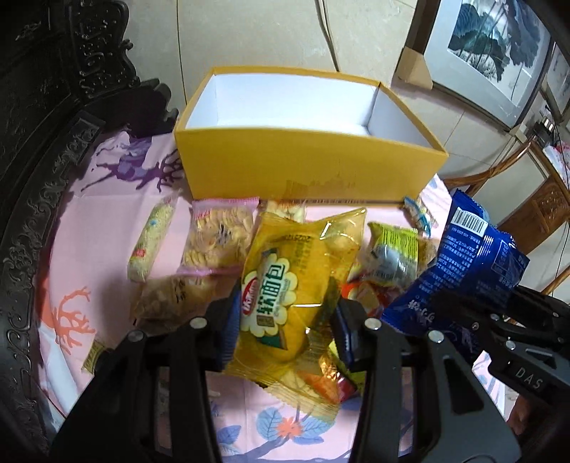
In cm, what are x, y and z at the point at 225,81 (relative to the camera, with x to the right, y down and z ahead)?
(-10.5, -26.1, 31.9)

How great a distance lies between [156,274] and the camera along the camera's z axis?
0.720 feet

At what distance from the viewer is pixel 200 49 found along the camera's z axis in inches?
11.66

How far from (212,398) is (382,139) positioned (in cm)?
31.3

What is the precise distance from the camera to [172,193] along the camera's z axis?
0.284 m

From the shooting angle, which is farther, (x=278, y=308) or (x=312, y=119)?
(x=312, y=119)

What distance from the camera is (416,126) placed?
26.5 cm

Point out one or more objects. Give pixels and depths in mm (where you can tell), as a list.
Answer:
- pink patterned tablecloth (89, 221)
- open yellow cardboard box (303, 167): 227 mm
- yellow transparent plastic bread packet (285, 285)

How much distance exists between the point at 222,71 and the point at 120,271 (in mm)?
353

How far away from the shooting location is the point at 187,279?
0.624 feet

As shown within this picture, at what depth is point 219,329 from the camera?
7.5 cm

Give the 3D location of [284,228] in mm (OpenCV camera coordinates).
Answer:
(0, 1, 115)

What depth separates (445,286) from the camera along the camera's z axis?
11.3cm

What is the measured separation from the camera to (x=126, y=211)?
0.260 metres

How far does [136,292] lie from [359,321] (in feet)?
0.787

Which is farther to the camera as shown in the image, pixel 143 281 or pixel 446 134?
pixel 446 134

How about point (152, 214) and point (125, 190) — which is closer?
point (152, 214)

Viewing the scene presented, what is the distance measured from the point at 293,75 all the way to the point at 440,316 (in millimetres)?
402
